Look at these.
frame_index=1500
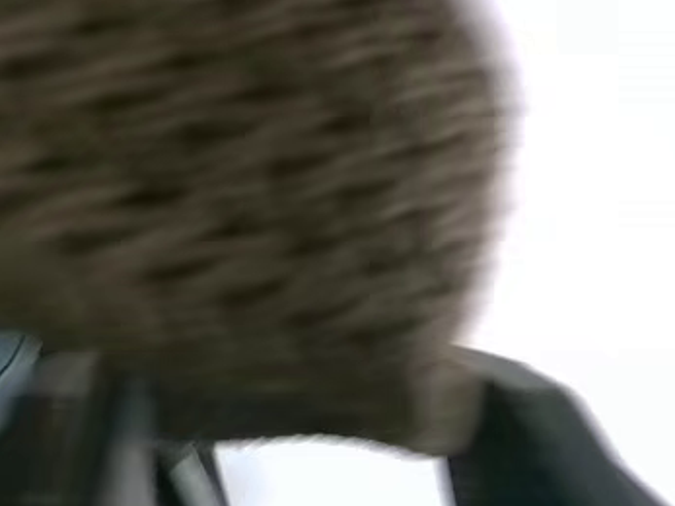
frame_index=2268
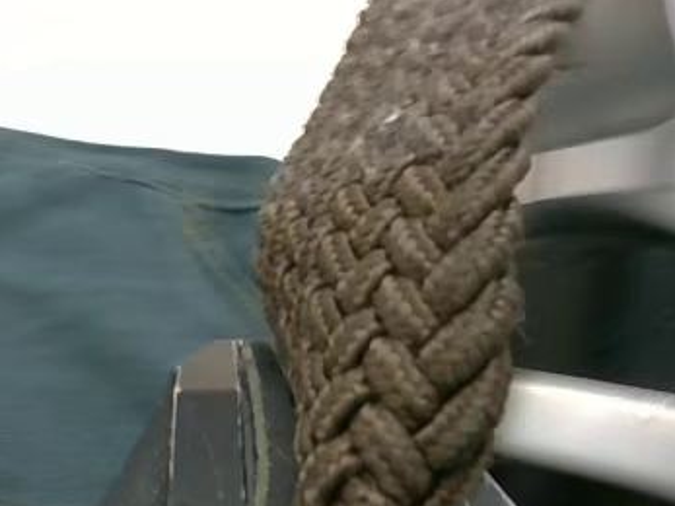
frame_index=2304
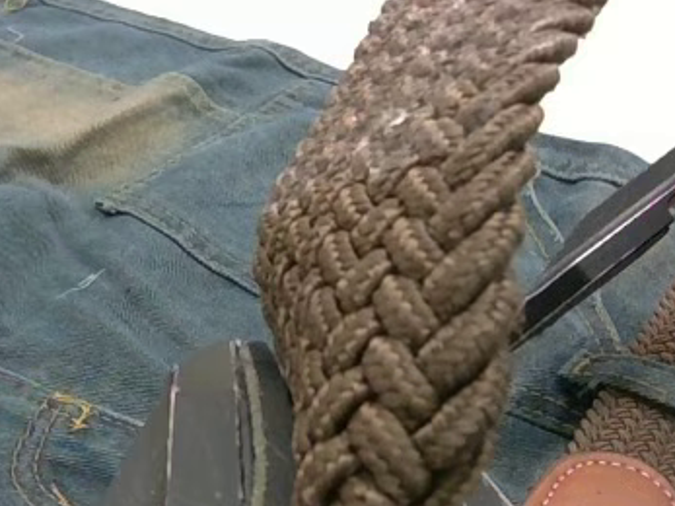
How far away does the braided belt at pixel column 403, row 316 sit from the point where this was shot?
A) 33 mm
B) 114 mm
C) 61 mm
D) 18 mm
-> C
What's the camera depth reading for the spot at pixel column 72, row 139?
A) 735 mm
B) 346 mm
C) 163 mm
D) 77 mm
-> B
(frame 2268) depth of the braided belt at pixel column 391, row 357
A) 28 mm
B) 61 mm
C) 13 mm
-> B
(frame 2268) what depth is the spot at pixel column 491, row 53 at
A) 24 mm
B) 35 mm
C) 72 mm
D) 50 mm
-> C
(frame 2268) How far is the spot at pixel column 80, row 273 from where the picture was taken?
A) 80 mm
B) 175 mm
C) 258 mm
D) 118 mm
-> C
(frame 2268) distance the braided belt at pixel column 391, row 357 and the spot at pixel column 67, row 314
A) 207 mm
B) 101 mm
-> A
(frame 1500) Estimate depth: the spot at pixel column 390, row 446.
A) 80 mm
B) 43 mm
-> A
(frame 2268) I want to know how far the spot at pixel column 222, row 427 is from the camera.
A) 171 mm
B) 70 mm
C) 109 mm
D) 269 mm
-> B
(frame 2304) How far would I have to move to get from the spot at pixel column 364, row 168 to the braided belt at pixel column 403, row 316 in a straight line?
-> 17 mm
